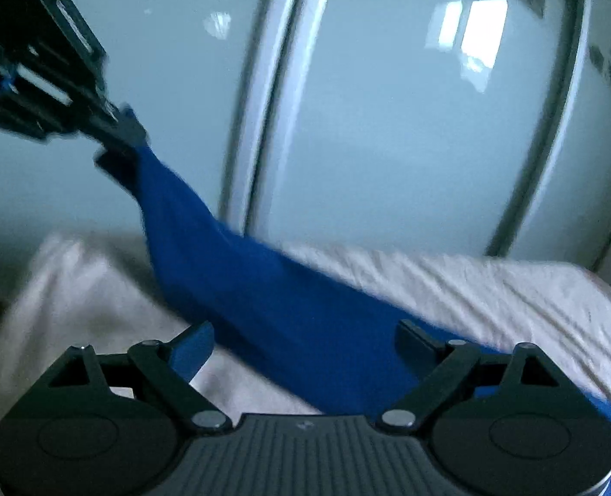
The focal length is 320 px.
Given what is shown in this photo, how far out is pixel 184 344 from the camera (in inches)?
3.90

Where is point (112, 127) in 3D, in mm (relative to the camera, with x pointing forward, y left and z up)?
(178, 130, 82)

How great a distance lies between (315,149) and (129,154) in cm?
43.5

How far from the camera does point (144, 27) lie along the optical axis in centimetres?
38.2

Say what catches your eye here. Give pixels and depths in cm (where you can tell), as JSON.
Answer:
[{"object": "blue garment", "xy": [291, 305]}, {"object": "bed", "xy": [502, 292], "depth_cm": 36.6}]

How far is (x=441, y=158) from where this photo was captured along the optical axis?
657 millimetres

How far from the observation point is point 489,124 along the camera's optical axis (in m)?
0.634

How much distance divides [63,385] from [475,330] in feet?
1.077

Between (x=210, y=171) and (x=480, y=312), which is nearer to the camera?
(x=480, y=312)

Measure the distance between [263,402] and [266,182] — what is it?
452mm

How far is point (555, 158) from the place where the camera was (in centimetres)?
67.5

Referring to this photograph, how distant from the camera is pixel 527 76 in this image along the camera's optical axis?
1.893ft

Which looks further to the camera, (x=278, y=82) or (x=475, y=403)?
(x=278, y=82)

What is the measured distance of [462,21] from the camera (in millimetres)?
491

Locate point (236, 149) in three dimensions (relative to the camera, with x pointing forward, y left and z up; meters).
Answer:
(0.535, 0.120, 0.172)

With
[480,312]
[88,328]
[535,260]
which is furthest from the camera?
[535,260]

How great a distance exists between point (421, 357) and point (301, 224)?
22.49 inches

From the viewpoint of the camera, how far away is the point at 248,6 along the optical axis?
0.419m
